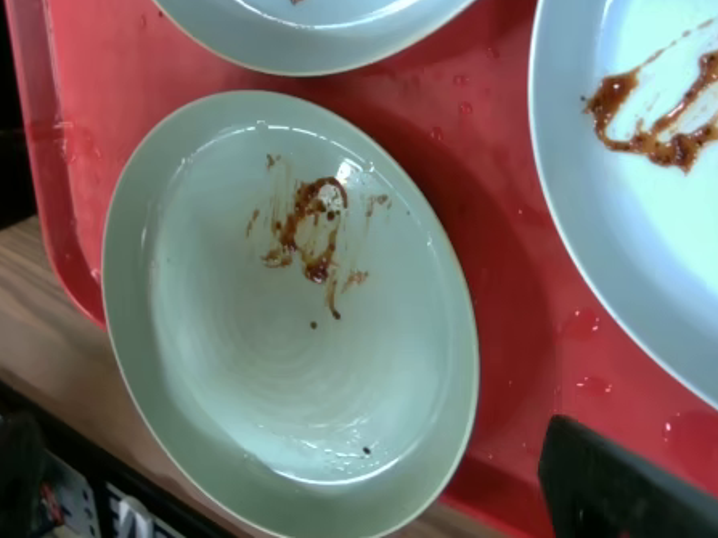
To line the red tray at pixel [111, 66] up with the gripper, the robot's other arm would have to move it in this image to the right.
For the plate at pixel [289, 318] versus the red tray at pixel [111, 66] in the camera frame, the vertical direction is down.
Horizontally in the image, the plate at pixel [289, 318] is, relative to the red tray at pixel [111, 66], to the right.
